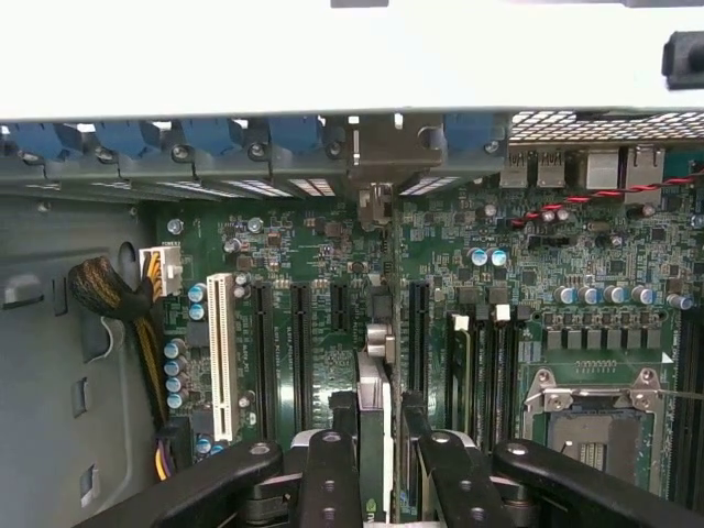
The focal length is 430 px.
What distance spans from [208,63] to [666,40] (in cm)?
7.6

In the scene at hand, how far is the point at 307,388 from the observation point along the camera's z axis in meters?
0.231

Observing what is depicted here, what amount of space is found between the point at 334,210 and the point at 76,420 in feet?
0.476

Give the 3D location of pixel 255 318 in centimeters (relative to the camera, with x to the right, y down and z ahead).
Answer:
(-4.9, 2.5, 22.5)

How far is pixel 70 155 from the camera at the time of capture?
0.361ft

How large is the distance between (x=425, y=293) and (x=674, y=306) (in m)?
0.132

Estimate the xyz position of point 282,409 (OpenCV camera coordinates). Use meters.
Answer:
(-0.037, 0.075, 0.232)

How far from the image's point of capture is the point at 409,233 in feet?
0.732

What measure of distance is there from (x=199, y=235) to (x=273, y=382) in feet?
0.283

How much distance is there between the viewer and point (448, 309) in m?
0.226

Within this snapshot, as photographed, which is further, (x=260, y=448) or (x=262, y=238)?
(x=262, y=238)

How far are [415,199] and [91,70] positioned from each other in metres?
0.169

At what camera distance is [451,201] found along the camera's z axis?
0.726 ft

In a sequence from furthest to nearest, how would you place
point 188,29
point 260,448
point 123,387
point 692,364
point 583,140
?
1. point 692,364
2. point 123,387
3. point 583,140
4. point 260,448
5. point 188,29

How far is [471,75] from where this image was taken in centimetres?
7.1

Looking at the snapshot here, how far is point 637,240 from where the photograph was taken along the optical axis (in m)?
0.222

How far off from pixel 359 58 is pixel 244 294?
0.167 metres

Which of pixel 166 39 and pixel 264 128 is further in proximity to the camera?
pixel 264 128

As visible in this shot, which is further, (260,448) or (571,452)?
(571,452)

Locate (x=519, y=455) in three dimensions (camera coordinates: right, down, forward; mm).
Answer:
(39, 43, 98)

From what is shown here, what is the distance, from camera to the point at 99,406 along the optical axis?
0.607 feet

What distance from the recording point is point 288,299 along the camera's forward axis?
227 mm

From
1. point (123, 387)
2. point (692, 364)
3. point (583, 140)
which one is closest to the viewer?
point (583, 140)
